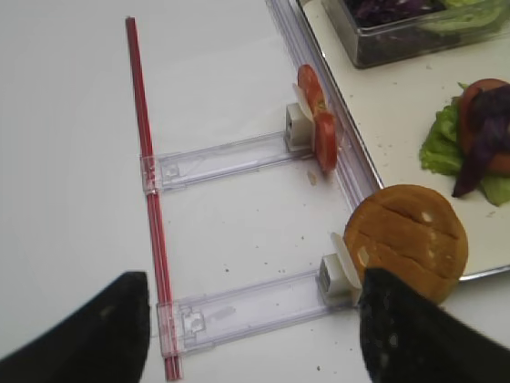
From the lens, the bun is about 295 mm away.
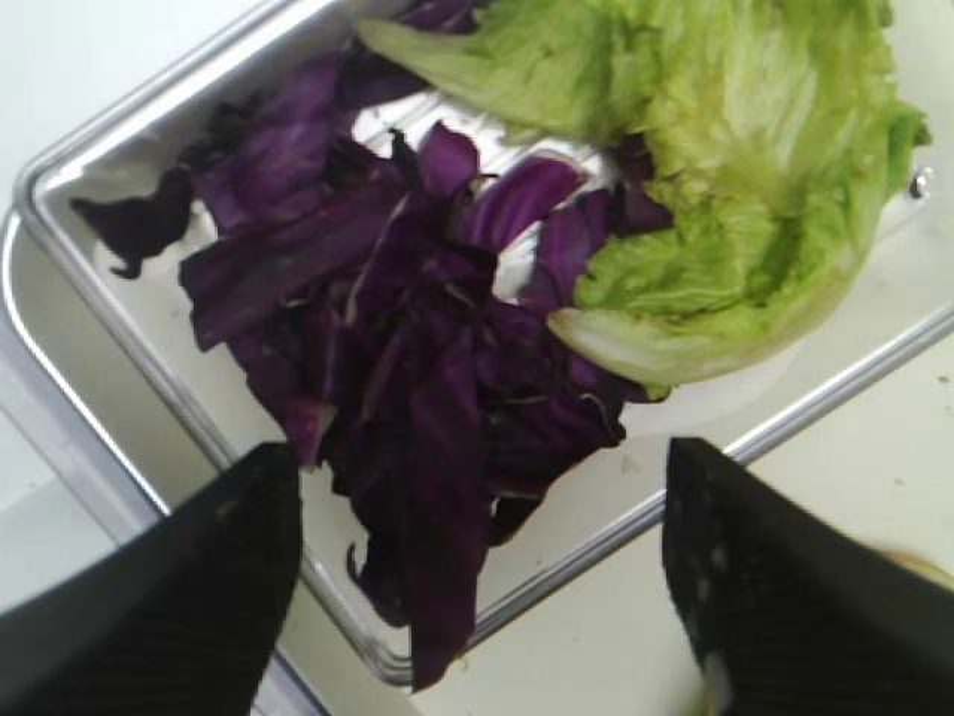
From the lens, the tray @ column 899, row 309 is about 211 mm away.
